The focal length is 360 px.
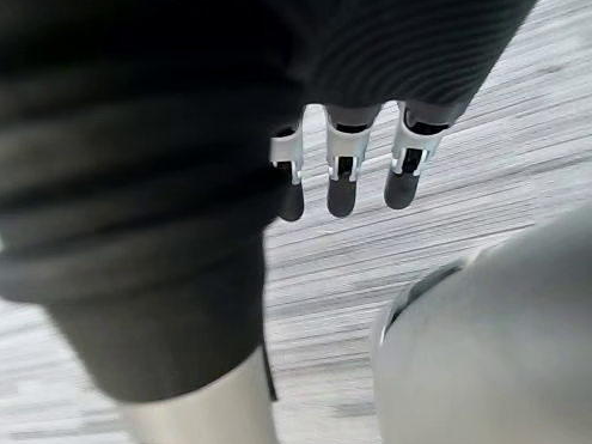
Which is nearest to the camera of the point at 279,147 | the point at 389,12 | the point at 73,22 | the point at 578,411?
the point at 73,22

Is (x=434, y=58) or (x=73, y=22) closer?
(x=73, y=22)

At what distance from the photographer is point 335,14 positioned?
0.221 feet

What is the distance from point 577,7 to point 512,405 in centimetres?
56.6

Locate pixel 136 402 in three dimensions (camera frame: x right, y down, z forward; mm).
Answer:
(-25, 28, 56)

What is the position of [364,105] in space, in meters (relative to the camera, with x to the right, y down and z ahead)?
(0.019, -0.031, 0.100)

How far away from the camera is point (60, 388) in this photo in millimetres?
735

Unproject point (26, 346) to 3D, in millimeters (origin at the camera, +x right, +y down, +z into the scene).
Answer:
(-579, 270, 797)

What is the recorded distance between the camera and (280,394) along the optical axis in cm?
53.1

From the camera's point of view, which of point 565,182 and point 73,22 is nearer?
point 73,22

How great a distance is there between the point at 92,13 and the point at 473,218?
0.50 meters

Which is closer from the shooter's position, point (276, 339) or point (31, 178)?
point (31, 178)

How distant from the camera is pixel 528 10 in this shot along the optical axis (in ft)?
0.25

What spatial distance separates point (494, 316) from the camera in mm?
133

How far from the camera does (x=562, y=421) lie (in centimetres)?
10.5

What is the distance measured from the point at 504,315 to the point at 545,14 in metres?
0.53

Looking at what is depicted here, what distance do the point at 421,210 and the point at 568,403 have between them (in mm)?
409

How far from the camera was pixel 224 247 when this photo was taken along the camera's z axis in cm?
5.5

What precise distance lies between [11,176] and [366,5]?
0.06 metres

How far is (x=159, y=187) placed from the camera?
0.05 m

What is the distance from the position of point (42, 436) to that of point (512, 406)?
0.93 meters

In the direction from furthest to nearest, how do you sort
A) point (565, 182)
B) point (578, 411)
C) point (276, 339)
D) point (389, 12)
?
point (276, 339), point (565, 182), point (578, 411), point (389, 12)

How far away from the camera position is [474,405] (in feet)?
0.43
